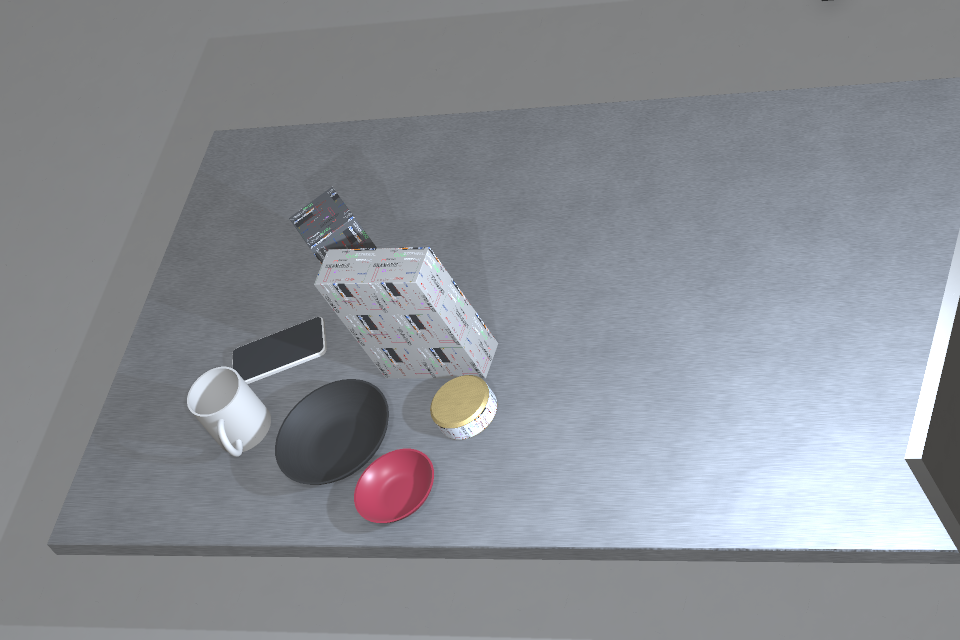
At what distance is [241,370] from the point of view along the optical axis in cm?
433.4

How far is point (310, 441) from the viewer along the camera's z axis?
4195mm

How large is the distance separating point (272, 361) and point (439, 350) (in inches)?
12.36

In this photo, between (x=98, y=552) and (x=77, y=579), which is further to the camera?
(x=77, y=579)

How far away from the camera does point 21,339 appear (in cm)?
558.8

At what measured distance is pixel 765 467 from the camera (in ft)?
12.602

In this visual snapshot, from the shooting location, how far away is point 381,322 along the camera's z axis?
4.094 meters

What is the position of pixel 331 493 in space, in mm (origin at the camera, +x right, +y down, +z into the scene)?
(-197, 230, 4130)

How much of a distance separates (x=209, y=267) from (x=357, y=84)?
1.175 m

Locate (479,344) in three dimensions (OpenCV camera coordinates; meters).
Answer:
(-0.001, 0.032, 4.121)

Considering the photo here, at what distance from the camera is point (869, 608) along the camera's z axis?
4.443 m

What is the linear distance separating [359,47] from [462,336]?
1683 mm

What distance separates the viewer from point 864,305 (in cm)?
393.0

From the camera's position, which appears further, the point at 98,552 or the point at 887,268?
the point at 98,552

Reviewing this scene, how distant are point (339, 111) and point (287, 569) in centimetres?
98.9

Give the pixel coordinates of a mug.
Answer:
[229, 410]

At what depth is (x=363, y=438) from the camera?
13.648 ft

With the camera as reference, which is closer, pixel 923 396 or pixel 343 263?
pixel 923 396

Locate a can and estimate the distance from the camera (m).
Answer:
(463, 407), 4.072 m
